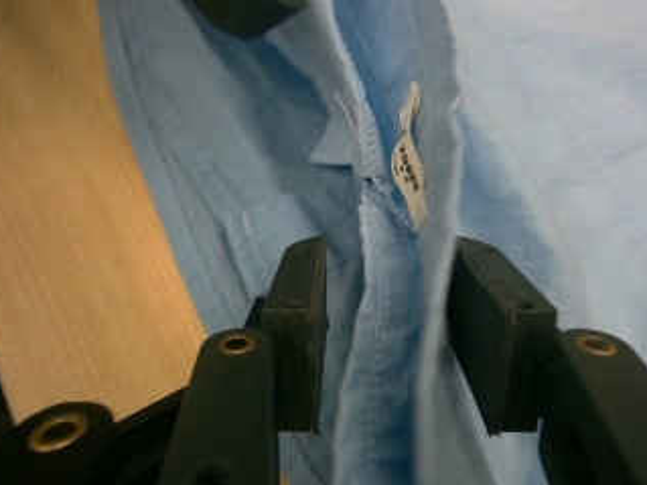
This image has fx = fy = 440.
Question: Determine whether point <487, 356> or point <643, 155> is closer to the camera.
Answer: point <487, 356>

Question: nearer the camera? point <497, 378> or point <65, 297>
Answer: point <497, 378>

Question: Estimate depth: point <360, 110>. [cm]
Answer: 11.2 centimetres

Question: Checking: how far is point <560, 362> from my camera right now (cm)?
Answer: 6.4 centimetres

